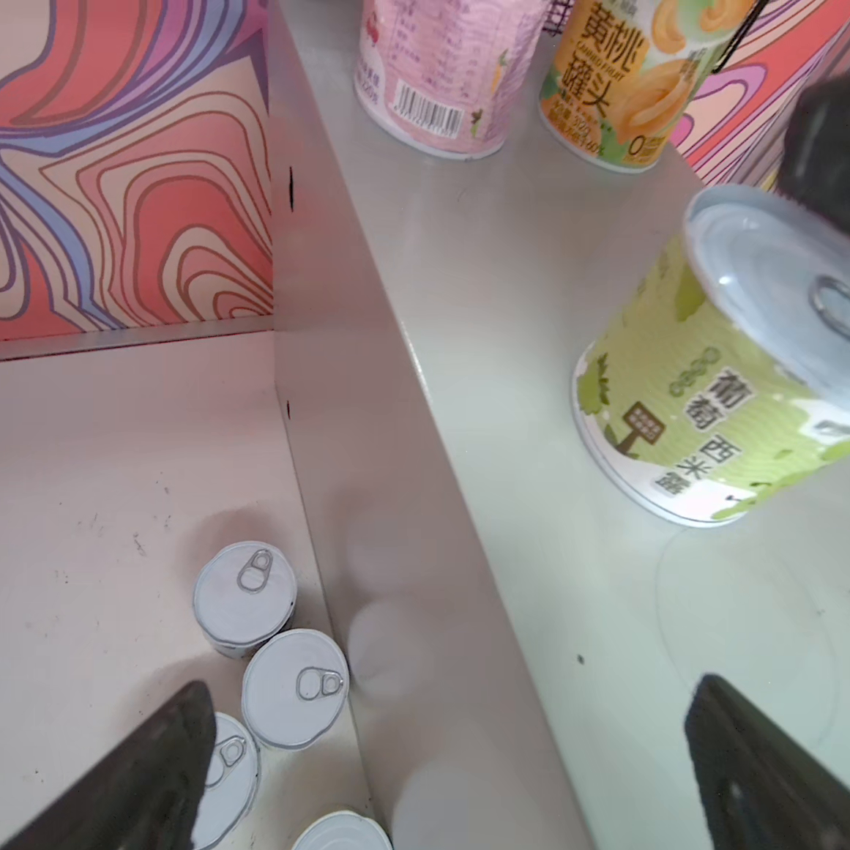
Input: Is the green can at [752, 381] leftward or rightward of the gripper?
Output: Right, that's it.
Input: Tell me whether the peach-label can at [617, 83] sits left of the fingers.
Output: no
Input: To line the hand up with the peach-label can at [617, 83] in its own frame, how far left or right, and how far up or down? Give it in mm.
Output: Move 81 mm to the right and 120 mm up.
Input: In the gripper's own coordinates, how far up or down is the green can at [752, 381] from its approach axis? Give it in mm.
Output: The TCP, moving up or down in the gripper frame to center on the green can at [752, 381], needs to go 45 mm up.
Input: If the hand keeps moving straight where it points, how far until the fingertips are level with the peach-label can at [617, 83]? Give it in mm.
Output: Close to 208 mm.
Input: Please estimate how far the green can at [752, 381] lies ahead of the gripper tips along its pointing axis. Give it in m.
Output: I'd say 0.047 m.
